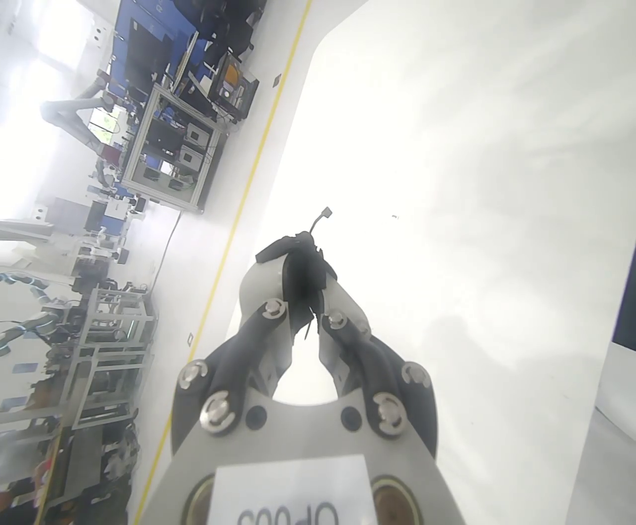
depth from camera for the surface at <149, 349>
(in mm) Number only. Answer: 3487
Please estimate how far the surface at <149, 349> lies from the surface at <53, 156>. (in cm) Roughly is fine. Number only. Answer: 518
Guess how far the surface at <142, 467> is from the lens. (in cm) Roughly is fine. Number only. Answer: 256
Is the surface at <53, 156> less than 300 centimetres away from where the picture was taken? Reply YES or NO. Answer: NO.
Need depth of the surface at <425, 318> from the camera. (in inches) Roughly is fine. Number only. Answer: 11
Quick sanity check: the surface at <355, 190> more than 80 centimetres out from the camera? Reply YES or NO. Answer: NO.
